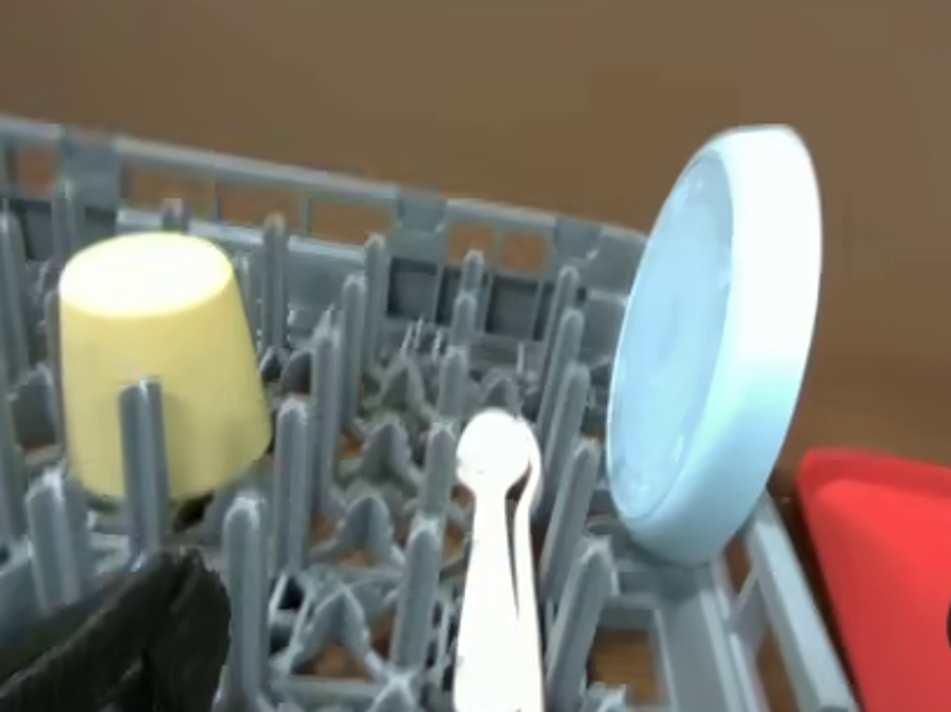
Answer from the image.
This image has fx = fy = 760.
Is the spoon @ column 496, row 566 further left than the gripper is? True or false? True.
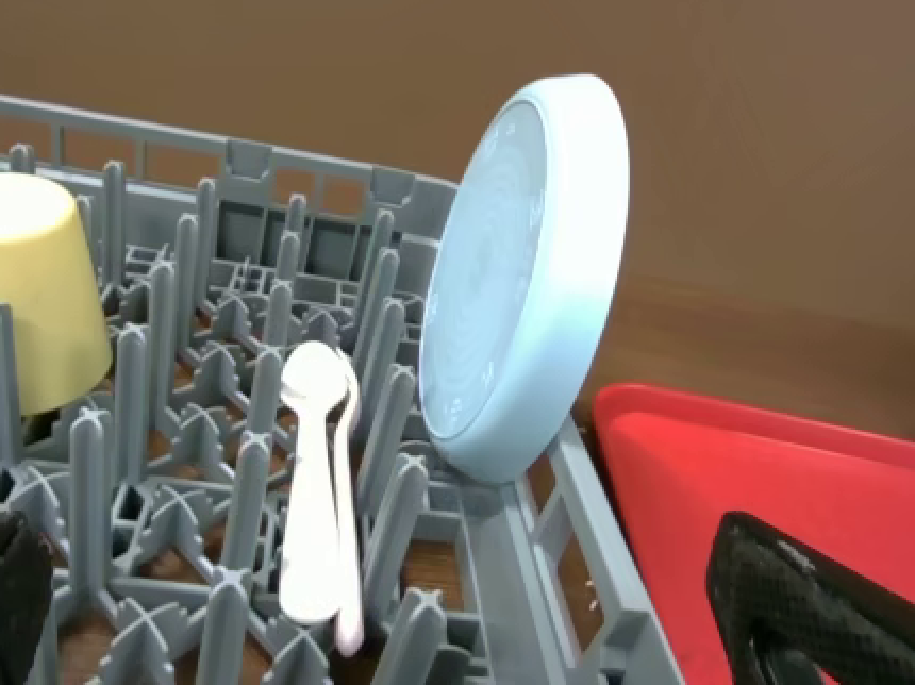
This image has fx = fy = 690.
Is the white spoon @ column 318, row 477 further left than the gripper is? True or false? True.
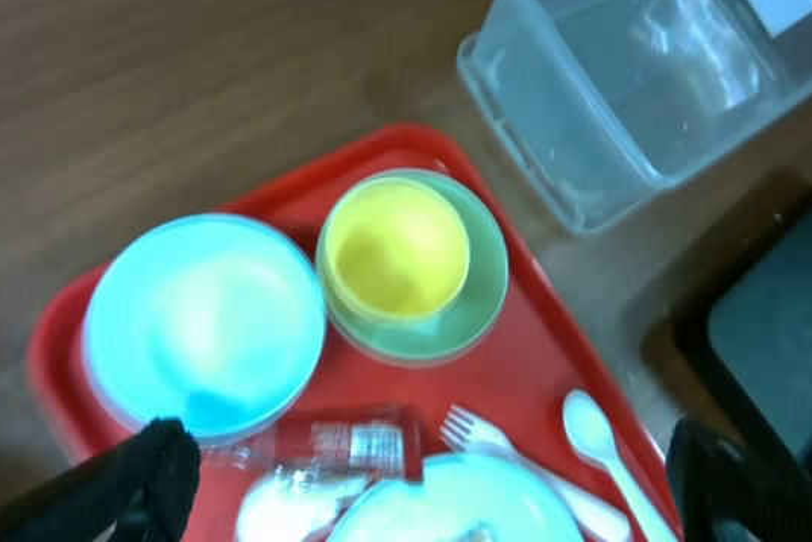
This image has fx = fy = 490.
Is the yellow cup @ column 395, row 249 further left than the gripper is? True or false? True.
